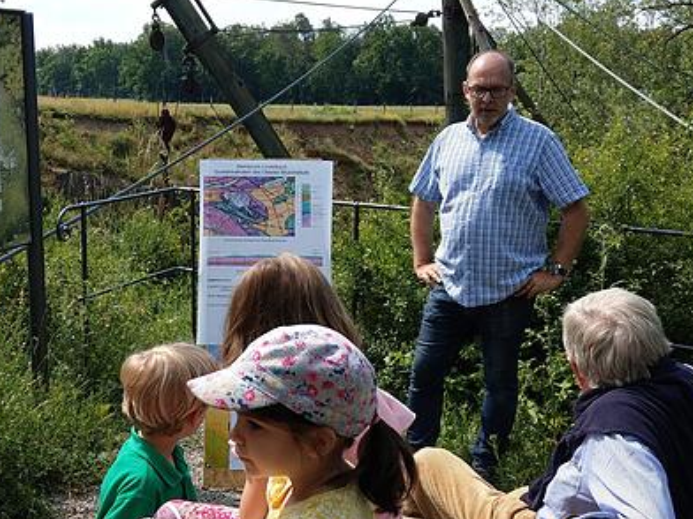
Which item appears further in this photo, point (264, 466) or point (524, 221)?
point (524, 221)

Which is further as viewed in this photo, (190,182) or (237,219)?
(190,182)

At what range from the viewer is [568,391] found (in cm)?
535

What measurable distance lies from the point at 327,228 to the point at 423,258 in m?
0.52

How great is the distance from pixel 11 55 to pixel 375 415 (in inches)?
155

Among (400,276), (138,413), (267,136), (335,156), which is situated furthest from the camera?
(335,156)

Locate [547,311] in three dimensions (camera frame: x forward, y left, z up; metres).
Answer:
(5.76, -1.05, -0.28)

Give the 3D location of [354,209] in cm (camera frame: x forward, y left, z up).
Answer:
(676, -5, 32)

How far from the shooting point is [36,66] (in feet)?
18.1

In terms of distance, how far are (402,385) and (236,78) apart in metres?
3.89

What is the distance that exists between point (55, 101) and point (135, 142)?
7859 millimetres

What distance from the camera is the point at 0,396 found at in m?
5.01

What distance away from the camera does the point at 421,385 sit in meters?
4.92

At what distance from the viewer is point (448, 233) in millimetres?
4800

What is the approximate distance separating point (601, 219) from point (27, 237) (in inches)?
120

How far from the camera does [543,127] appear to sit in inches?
187

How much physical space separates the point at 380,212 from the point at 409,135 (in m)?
18.7

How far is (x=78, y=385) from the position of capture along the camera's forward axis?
600 cm

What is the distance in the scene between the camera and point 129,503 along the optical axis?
2563 mm

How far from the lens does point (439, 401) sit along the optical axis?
4.97m

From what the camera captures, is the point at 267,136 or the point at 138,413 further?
the point at 267,136

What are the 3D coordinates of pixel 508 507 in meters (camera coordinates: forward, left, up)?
(3.52, -0.52, -0.80)

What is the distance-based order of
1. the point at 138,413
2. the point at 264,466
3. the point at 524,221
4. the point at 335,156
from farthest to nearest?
1. the point at 335,156
2. the point at 524,221
3. the point at 138,413
4. the point at 264,466
